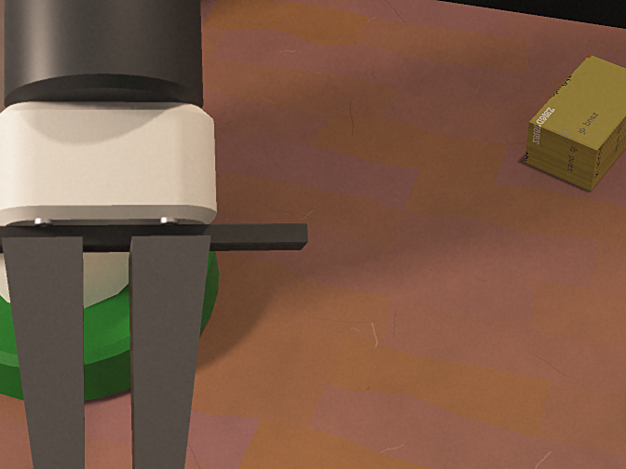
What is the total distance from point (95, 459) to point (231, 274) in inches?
4.88

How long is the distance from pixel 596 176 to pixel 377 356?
161mm

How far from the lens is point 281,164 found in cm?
71.1

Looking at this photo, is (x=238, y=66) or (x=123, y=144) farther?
(x=238, y=66)

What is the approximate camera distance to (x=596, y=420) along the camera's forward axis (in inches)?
23.15

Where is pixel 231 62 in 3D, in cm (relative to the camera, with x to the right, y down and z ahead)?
(-4.9, -10.3, 77.3)

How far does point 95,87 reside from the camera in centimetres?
34.3

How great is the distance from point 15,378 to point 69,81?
282 mm

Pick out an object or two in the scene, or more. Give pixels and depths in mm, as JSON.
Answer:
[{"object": "box", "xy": [589, 122], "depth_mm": 675}]

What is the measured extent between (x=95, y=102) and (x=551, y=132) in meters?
0.369

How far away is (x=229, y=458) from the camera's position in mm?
583

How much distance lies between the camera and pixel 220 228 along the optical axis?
36.2 centimetres

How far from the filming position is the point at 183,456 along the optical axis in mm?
340

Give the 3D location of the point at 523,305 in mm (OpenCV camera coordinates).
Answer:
(104, 35, 635)

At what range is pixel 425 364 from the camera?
61.4 centimetres

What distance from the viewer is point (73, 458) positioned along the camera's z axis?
0.335 metres
